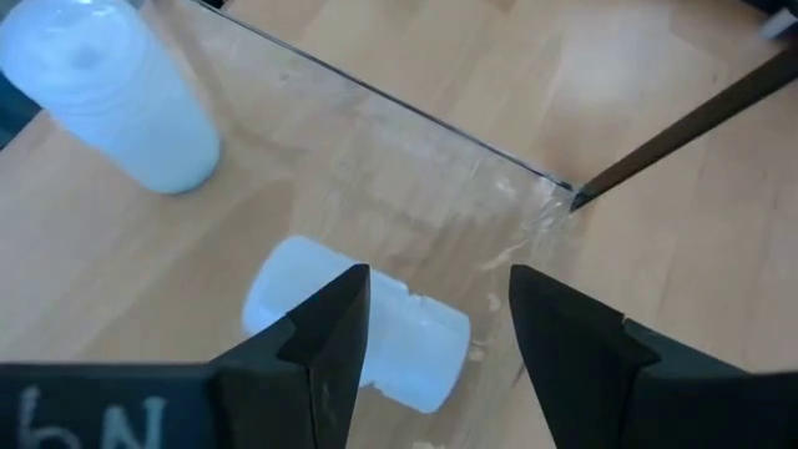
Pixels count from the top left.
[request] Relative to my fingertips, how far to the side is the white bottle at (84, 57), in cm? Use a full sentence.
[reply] The arm's lateral step to align the jaws with the white bottle at (84, 57) is 8.2 cm to the left.
